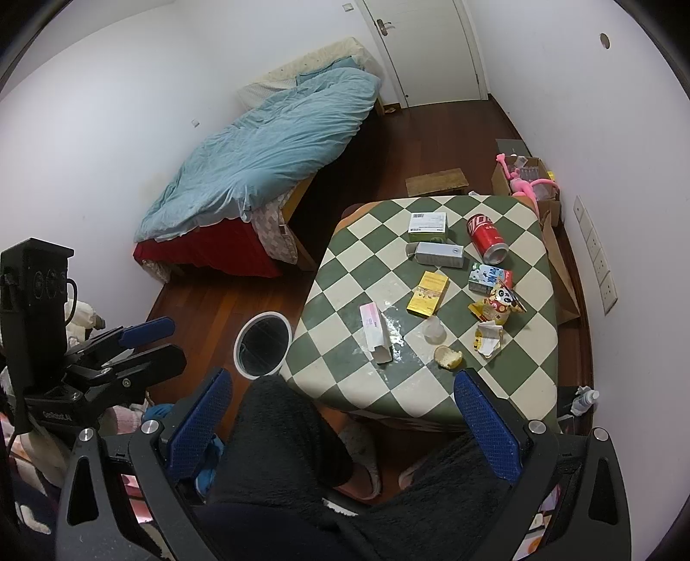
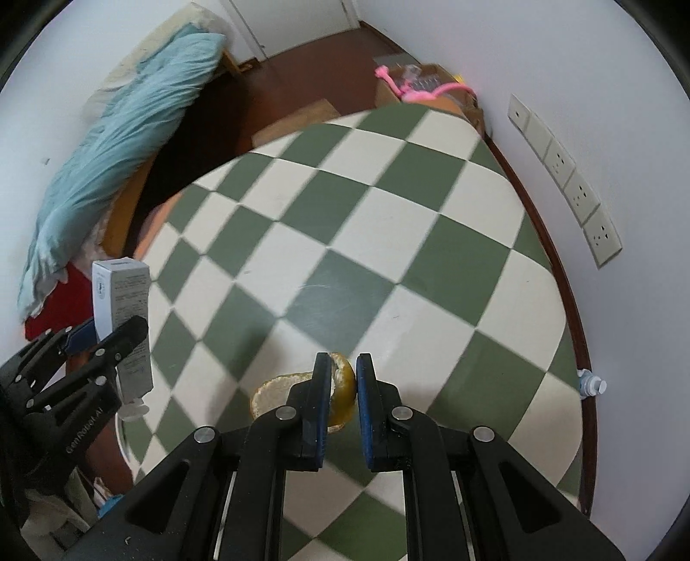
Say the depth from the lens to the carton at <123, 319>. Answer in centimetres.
14.2 centimeters.
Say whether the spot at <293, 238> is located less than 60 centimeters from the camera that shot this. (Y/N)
Y.
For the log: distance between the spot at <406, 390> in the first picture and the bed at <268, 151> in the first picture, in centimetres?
116.3 centimeters.
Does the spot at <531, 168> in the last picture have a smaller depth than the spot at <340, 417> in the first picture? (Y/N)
Y.
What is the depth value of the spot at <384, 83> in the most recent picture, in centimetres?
68.2 centimeters.
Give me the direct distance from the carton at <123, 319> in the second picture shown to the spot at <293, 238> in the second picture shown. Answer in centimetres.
18.0 centimeters.
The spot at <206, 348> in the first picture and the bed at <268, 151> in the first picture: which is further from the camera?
The spot at <206, 348> in the first picture.
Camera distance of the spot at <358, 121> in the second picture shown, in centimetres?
29.9 centimeters.
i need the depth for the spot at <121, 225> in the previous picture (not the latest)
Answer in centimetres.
150.4 centimeters.
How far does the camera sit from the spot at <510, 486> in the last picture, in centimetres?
4.7 centimeters.
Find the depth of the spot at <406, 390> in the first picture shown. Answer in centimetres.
45.0 centimeters.
